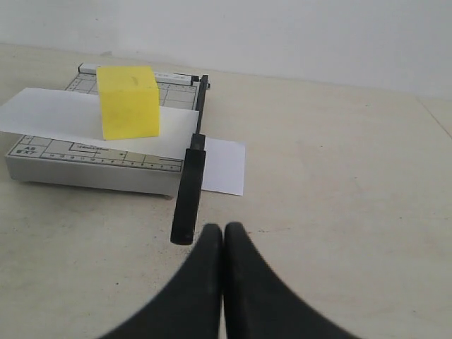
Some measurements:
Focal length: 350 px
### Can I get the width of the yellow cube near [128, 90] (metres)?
Around 0.056 m across.

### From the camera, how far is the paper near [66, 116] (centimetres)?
Its depth is about 39.7 cm.

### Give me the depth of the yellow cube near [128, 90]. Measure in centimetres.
It's roughly 34.6 cm from the lens.

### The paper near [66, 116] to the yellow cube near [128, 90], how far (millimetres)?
That's roughly 100 mm.

